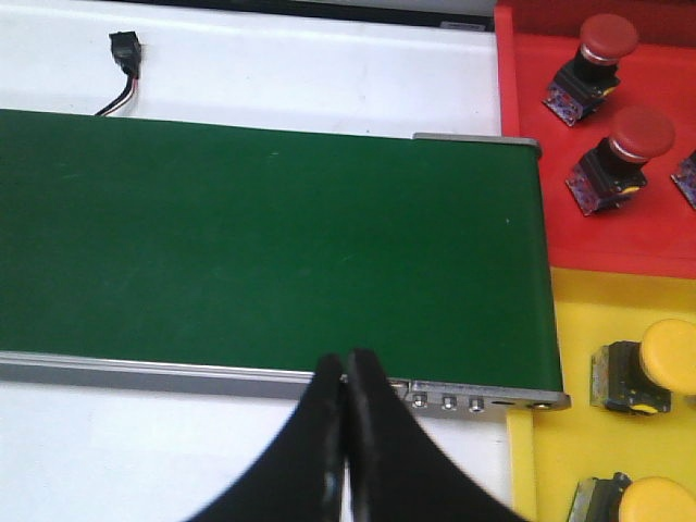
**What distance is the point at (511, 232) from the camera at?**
~0.303 m.

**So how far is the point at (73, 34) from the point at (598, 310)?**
~0.464 m.

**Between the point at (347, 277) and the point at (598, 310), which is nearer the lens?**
The point at (347, 277).

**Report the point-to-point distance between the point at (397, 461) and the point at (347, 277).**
~0.217 m.

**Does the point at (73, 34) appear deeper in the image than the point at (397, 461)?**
Yes.

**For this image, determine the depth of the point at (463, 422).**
~0.324 m.

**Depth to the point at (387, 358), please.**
~0.270 m.

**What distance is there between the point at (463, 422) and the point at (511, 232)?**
~0.118 m.

